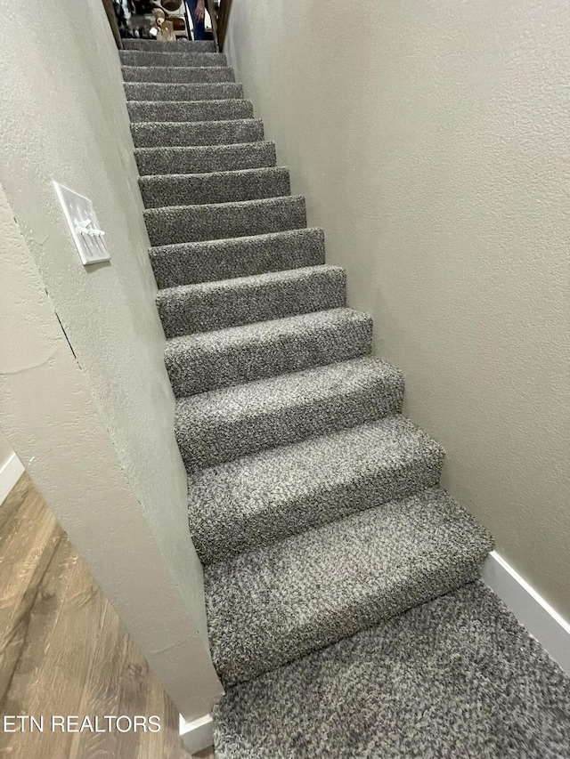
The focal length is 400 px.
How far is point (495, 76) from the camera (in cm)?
87.9
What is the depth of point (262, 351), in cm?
144.0
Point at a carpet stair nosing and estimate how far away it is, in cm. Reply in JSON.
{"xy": [337, 582], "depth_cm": 107.9}
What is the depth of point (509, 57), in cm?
84.7
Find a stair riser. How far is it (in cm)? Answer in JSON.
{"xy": [340, 626], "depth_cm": 105.8}
